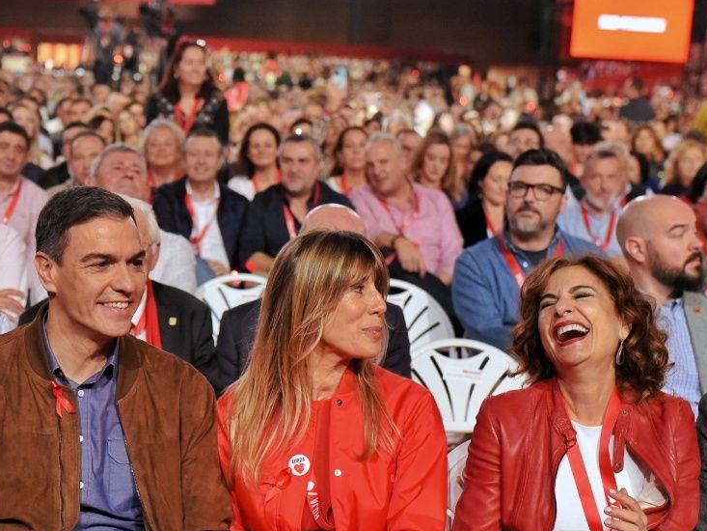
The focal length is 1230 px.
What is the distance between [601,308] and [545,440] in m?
0.33

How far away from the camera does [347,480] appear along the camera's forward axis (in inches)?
109

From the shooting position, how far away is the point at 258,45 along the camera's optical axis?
30272 mm

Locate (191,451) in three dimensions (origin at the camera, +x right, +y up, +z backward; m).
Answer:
(-0.37, -0.42, -2.75)

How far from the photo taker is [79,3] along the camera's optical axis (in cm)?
3038

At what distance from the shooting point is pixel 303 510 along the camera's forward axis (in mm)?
2785

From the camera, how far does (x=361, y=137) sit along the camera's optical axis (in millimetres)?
7423

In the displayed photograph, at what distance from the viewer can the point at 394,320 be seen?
13.1 ft

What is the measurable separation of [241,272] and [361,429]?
342 cm

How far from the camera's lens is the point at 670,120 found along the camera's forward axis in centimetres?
1802

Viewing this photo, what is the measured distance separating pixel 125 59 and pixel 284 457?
48.4 ft

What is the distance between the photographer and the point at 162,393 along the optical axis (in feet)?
9.03

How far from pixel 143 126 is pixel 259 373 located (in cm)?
715

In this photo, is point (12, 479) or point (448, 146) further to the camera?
point (448, 146)

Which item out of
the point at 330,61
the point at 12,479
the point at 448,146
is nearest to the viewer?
the point at 12,479

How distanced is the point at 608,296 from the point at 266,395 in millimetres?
823

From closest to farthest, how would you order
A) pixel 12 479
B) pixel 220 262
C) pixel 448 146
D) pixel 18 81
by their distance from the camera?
pixel 12 479 → pixel 220 262 → pixel 448 146 → pixel 18 81

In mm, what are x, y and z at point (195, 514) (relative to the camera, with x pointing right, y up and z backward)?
(-352, -556, -2708)

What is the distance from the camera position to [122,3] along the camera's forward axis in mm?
29162

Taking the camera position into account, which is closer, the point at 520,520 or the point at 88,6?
the point at 520,520

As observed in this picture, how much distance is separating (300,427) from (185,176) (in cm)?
422

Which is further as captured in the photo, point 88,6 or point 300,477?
point 88,6

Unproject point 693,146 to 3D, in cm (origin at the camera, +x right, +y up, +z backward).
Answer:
(242, 84, -926)
